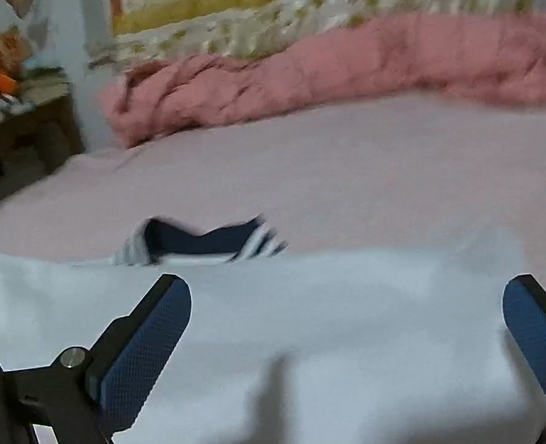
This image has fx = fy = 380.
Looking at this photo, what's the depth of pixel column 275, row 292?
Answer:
Looks like 23.0 cm.
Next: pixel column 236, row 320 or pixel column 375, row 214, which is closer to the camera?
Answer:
Pretty sure it's pixel column 236, row 320.
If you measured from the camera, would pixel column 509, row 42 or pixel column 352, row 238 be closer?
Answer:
Pixel column 352, row 238.
